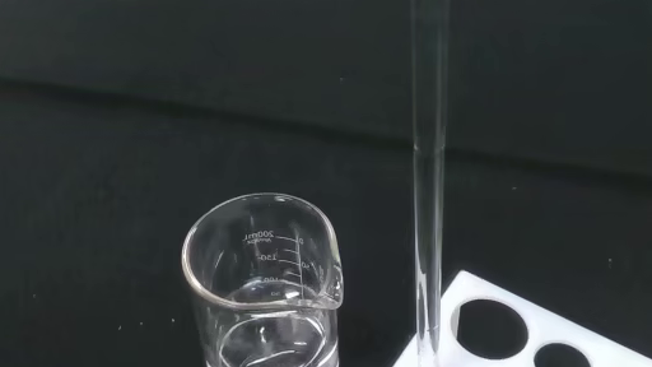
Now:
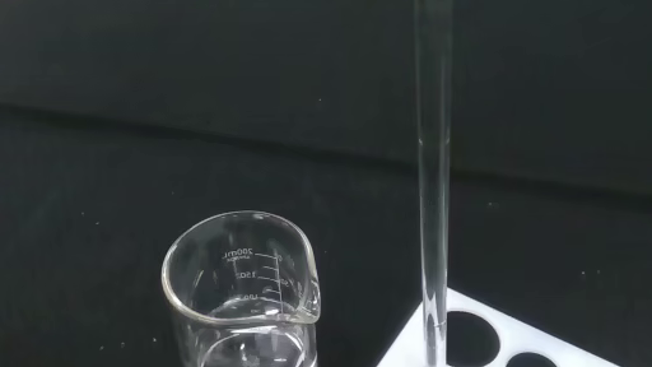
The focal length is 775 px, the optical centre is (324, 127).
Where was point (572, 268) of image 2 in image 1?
[598, 254]
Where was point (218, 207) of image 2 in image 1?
[239, 187]
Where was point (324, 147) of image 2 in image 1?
[344, 127]
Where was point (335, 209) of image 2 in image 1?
[356, 191]
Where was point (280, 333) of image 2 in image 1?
[301, 317]
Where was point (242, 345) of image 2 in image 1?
[262, 329]
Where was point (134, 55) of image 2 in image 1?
[152, 31]
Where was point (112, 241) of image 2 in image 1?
[130, 219]
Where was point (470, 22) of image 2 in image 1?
[495, 0]
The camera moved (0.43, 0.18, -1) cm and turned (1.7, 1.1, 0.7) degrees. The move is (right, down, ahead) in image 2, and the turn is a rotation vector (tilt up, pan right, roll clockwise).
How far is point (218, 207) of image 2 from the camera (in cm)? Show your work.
In image 1: (239, 187)
Lens distortion: small
Corrected for the turn = (239, 187) rotated by (-1.7, -1.1, -0.7) degrees = (225, 211)
Disparity in x = 225 - 218 = 7 px, too small to triangulate
Depth ≈ 51.8 cm
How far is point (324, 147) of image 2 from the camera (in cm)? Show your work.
In image 1: (344, 127)
Lens distortion: small
Corrected for the turn = (344, 127) rotated by (-1.7, -1.1, -0.7) degrees = (329, 150)
Disparity in x = 329 - 324 = 5 px, too small to triangulate
Depth ≈ 56.5 cm
